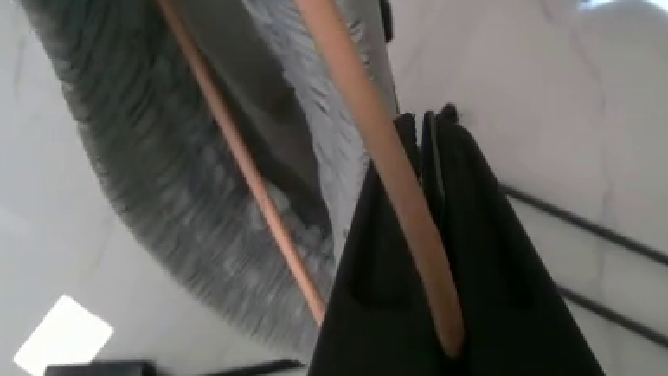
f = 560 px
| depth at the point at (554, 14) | 132 cm. |
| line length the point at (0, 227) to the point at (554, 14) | 141 cm. |
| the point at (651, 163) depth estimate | 111 cm. |
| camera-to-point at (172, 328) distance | 118 cm. |
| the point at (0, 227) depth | 136 cm. |
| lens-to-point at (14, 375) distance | 119 cm. |
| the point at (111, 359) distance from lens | 117 cm. |
